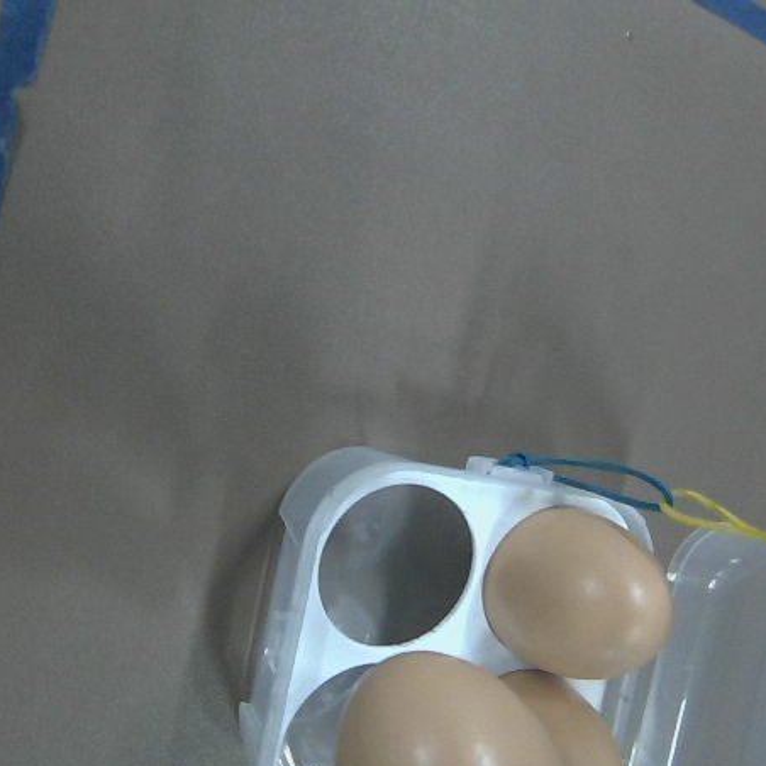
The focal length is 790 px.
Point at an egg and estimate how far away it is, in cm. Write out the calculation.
Pixel: (575, 592)
Edge pixels: (501, 545), (657, 649)
Size in the image = √((657 − 501)² + (649 − 545)²) = 187 px
Physical size ≈ 4.7 cm
Depth = focal length × physical size ÷ size in the image = 790 × 4.7 ÷ 187 = 19.9 cm
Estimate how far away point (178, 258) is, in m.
0.197
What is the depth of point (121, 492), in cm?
19.9
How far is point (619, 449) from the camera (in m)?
0.257
